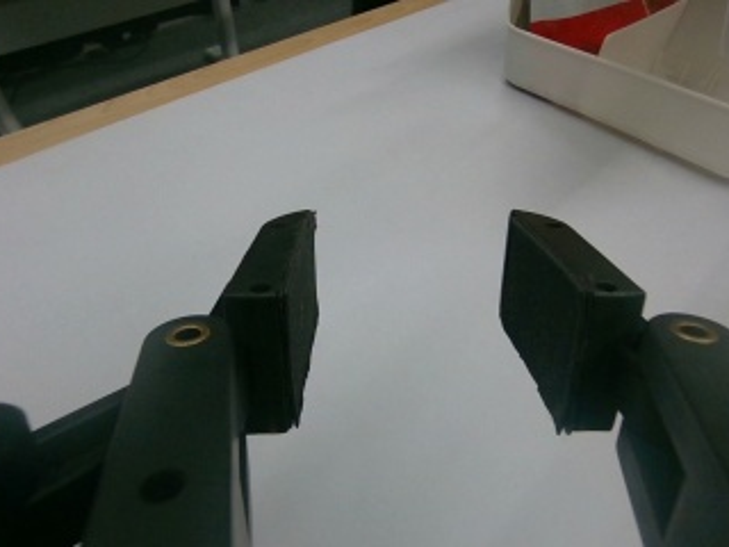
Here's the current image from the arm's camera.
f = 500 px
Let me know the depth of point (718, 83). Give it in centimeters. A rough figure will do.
Its depth is about 40 cm.
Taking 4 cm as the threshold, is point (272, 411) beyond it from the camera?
Yes
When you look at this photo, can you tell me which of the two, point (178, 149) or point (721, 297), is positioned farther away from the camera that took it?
Farther: point (178, 149)
